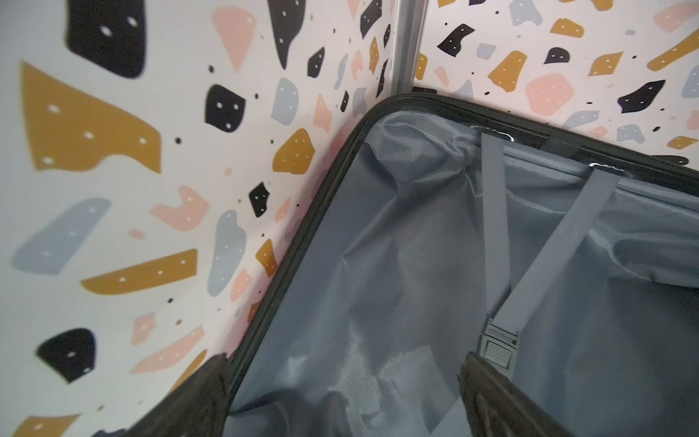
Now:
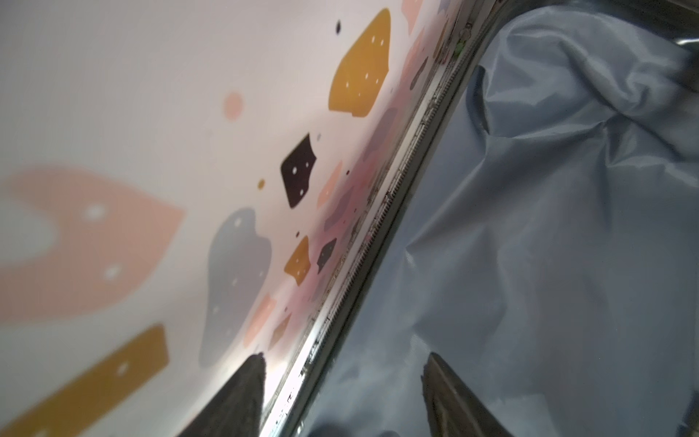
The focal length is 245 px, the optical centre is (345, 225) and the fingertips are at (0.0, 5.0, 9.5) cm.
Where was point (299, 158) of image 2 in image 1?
[258, 192]
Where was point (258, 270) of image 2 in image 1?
[239, 247]
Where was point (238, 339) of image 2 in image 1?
[227, 290]
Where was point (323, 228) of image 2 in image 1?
[283, 238]
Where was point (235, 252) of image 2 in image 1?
[230, 231]
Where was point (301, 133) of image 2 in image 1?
[258, 180]
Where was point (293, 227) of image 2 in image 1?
[259, 229]
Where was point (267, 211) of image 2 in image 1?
[242, 215]
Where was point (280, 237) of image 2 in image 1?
[251, 232]
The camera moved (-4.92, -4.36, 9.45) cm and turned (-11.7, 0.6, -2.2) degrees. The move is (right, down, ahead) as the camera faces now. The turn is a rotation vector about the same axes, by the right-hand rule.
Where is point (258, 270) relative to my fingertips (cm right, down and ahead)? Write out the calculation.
Same point in image 1: (239, 247)
Lens distortion: small
With the camera's turn undone = (239, 247) rotated by (11.7, -0.6, 2.2) degrees = (236, 193)
Shift in y = 193 − 270 = -77 px
Pixels from centre = 193 − 225 = -32 px
Depth = (focal length × move down − pixels from centre × move ahead) ÷ shift = (245 × (-4.36) − (-32) × 9.45) ÷ (-77) = (-1068.2 − (-302.4)) ÷ (-77) = -765.8 ÷ (-77) = 9.9 cm
Right of the camera = (x − centre x) × depth ÷ focal length = (258 − 345) × 9.9 ÷ 245 = -3.5 cm
Down from the camera = (y − centre y) × depth ÷ focal length = (270 − 225) × 9.9 ÷ 245 = 1.8 cm
Offset = (right, down, depth) − fingertips = (-3.5, 1.8, 9.9) − (0.0, 5.0, 9.5) = (-3.5, -3.2, 0.4) cm
Would the fingertips close on that exact spot? no
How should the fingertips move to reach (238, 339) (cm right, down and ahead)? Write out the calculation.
Same point in image 1: (227, 290)
Lens distortion: small
With the camera's turn undone = (227, 290) rotated by (11.7, -0.6, 2.2) degrees = (226, 234)
Shift in y = 234 − 339 = -105 px
Pixels from centre = 234 − 225 = 9 px
Depth = (focal length × move down − pixels from centre × move ahead) ÷ shift = (245 × (-4.36) − 9 × 9.45) ÷ (-105) = (-1068.2 − 85.05) ÷ (-105) = -1153.25 ÷ (-105) = 11.0 cm
Right of the camera ≈ -4.8 cm
Down from the camera ≈ 4.8 cm
Offset = (right, down, depth) − fingertips = (-4.8, 4.8, 11.0) − (0.0, 5.0, 9.5) = (-4.8, -0.2, 1.5) cm
Would the fingertips close on that exact spot? maybe
